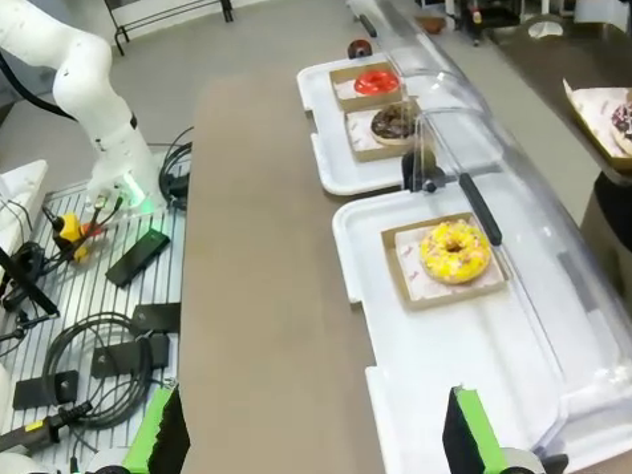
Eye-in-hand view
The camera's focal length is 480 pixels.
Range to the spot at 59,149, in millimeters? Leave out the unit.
2812

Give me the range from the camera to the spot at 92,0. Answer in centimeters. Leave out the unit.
358.7

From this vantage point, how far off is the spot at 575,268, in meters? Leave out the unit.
0.405

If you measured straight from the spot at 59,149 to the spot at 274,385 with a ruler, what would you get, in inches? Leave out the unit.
113.2

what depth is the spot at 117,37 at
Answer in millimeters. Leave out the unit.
4031

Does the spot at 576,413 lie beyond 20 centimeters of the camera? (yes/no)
yes

